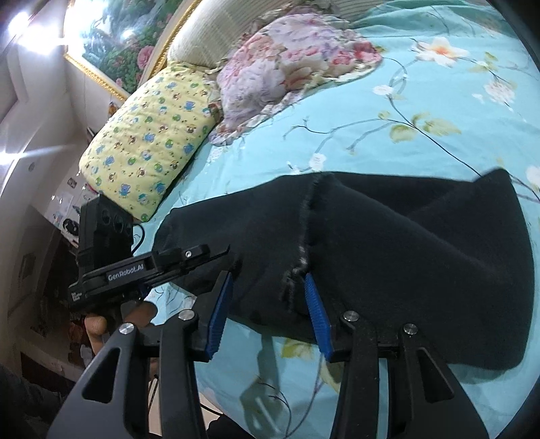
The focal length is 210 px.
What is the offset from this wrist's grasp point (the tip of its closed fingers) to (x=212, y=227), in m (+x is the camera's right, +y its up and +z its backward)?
(-0.077, 0.030, -0.147)

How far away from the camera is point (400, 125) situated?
17.8 centimetres

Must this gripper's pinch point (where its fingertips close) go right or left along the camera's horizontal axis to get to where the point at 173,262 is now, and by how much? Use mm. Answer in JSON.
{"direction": "left", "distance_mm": 79}

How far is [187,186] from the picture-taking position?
1.682ft

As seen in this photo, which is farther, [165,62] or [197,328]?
[165,62]

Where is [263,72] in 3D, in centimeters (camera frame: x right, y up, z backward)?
(-1.0, 33.4, -37.3)

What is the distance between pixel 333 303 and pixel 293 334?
7.7cm

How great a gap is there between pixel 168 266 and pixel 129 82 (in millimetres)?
1439

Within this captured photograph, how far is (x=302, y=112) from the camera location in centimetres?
33.2

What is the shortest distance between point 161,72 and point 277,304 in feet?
2.690

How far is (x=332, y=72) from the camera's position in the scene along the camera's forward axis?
308mm

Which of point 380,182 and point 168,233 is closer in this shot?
point 380,182

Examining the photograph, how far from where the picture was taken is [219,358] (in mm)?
182

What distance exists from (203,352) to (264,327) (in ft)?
0.396

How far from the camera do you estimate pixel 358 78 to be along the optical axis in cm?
27.0

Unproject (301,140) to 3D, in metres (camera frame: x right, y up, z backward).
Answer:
(0.050, 0.122, -0.290)

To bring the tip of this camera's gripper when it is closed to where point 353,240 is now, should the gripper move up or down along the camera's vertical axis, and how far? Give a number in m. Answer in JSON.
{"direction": "up", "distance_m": 0.026}

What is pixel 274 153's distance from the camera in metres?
0.325

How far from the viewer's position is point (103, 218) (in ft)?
0.526

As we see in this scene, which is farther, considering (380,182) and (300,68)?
(300,68)

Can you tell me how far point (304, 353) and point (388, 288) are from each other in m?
0.082

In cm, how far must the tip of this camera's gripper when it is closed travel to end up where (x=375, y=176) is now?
12.2

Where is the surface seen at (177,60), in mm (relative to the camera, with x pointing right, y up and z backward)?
(-315, 566, -507)

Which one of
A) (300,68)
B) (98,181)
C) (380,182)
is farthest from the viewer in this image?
(98,181)

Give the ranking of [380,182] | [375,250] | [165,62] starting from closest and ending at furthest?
[375,250], [380,182], [165,62]

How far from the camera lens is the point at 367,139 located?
0.203m

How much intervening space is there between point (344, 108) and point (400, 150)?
136 mm
